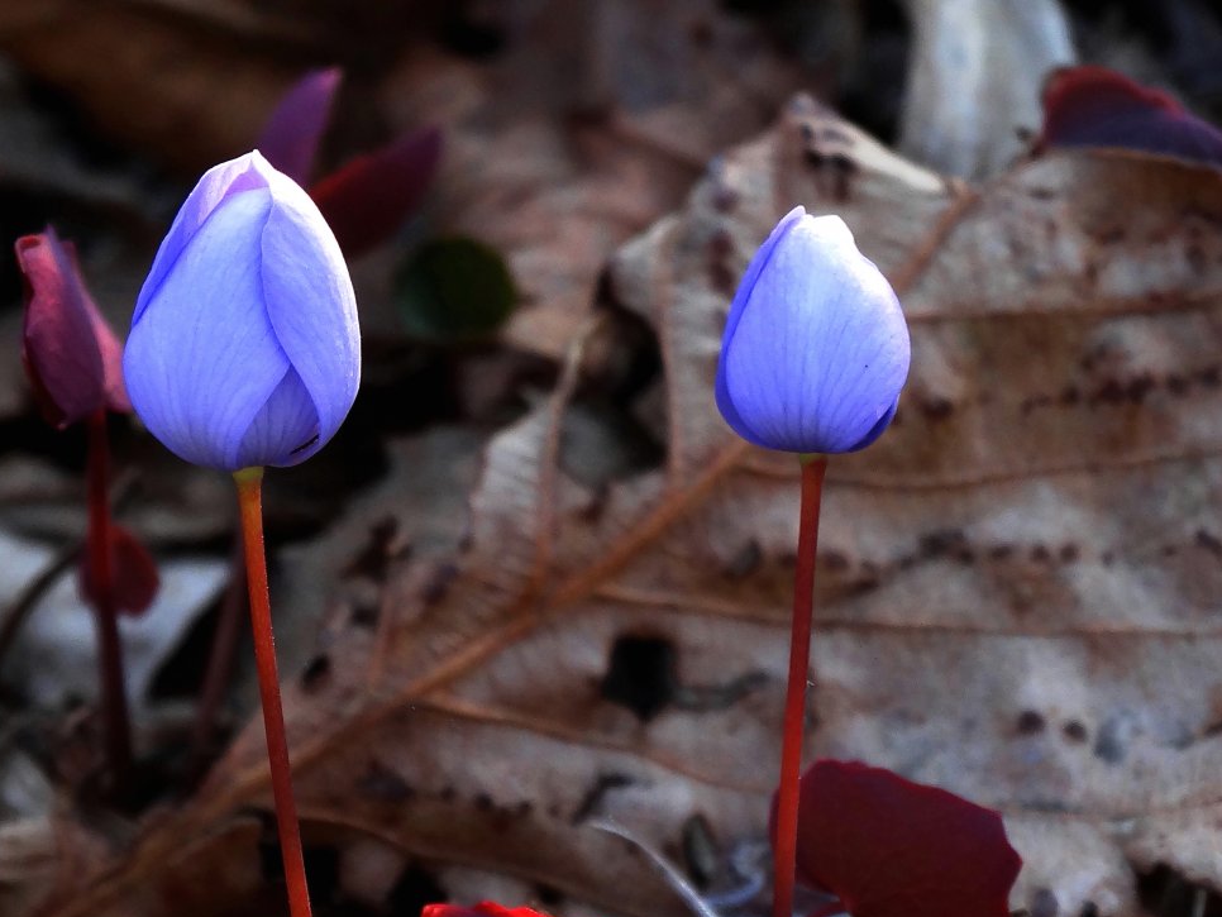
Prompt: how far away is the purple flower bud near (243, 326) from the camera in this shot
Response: Approx. 0.205 meters

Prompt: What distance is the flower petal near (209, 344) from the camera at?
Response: Approx. 0.205 meters

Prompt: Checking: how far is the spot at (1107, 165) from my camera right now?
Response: Approx. 0.306 meters

